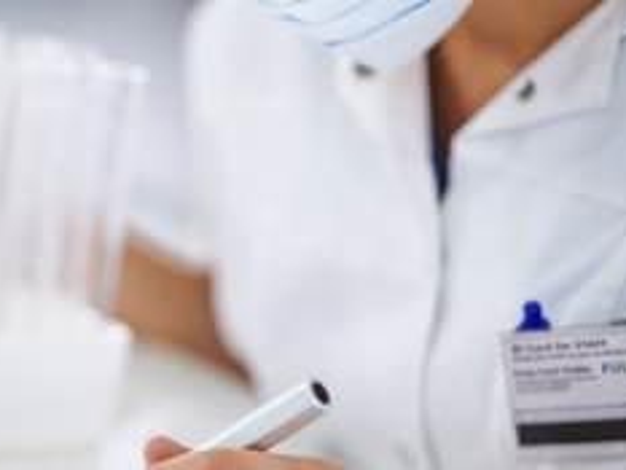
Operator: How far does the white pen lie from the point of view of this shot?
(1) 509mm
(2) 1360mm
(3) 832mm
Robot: 3
